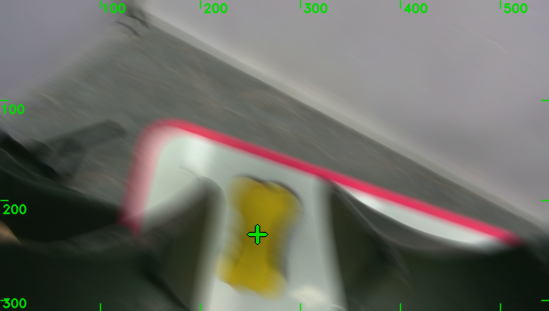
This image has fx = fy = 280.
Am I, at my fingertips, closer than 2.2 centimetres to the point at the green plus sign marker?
no
